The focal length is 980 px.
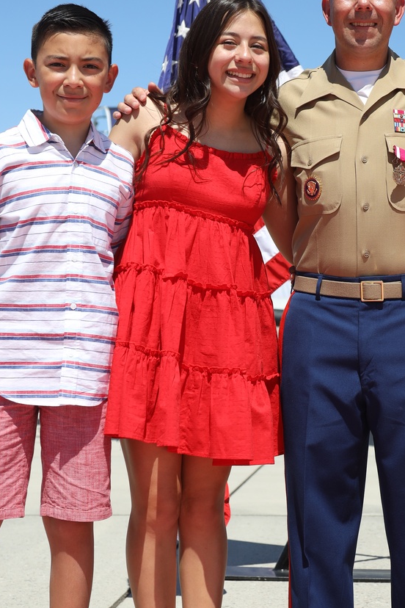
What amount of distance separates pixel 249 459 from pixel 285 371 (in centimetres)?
32

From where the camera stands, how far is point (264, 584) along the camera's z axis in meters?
5.00

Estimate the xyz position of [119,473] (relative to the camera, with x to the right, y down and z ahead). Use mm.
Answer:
(-811, 1675, 9788)

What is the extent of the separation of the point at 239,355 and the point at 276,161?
0.61 meters

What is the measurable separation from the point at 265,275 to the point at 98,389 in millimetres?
638

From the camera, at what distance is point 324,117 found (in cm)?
301

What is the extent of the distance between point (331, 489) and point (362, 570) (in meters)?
2.39

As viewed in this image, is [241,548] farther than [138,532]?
Yes

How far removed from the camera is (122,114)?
9.90ft

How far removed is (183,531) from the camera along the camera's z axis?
2.94m

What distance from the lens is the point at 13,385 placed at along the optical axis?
8.85ft

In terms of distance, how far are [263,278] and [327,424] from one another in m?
0.48

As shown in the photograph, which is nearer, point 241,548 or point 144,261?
point 144,261

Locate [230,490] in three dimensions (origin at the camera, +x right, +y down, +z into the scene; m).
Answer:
(0.26, 1.71, 9.06)

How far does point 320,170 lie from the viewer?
2952mm

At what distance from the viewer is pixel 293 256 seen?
3.15 m

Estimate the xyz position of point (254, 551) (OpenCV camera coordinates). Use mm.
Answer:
(311, 1480, 5902)

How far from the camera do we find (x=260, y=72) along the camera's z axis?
9.65 feet

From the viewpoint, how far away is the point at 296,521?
9.67 feet

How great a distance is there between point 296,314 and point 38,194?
2.72ft
